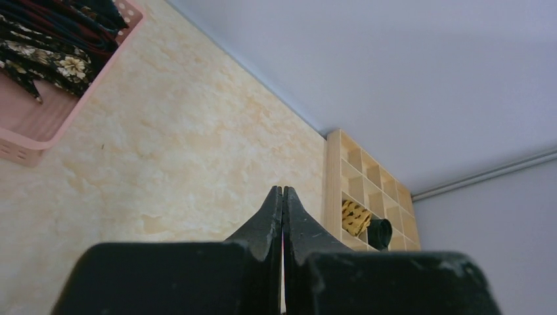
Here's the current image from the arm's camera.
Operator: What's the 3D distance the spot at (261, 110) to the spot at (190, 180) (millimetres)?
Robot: 294 mm
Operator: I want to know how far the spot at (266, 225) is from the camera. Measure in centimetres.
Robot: 9.3 cm
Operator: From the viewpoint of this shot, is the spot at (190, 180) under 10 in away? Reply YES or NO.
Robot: NO
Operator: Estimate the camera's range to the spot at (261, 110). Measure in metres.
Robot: 0.713 m
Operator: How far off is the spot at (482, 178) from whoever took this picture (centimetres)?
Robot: 94.0 cm
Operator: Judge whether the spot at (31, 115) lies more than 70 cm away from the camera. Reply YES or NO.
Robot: NO
